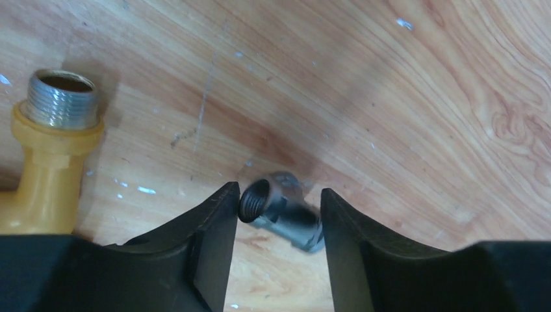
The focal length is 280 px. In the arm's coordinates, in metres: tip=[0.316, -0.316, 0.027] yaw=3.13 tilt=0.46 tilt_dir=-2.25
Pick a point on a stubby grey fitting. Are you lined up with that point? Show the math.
Stubby grey fitting: pixel (281, 211)
Spot straight below the gripper: (279, 193)
Error right in the picture ≈ -0.003 m
Error up in the picture ≈ 0.001 m
Picture right, in the arm's axes = (cos(yaw), sin(yaw)) = (cos(3.13), sin(3.13)) = (-1.000, 0.012)
Picture up, in the arm's axes = (-sin(yaw), cos(yaw)) = (-0.012, -1.000)
Move = error right × picture right + error up × picture up = -0.003 × (-1.000, 0.012) + 0.001 × (-0.012, -1.000) = (0.003, -0.001) m
Goal = tip + move = (0.316, -0.316) + (0.003, -0.001) = (0.319, -0.317) m
Length of the move = √(0.003² + (-0.001)²) = 0.003 m
Lined up (within 0.02 m)? 0.003 < 0.02, so yes
